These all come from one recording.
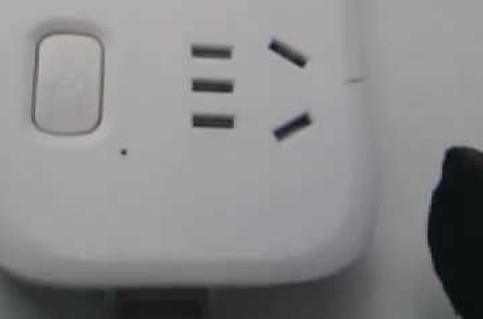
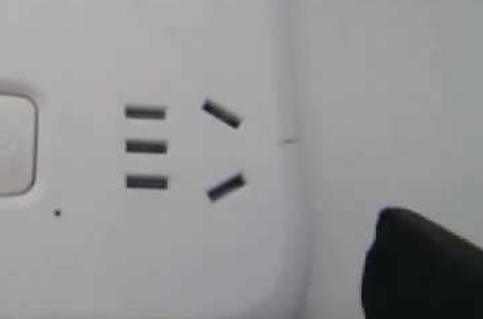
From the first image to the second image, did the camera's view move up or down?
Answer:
up
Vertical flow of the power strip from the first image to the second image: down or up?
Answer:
down
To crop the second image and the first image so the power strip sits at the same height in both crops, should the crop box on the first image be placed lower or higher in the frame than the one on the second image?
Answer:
higher
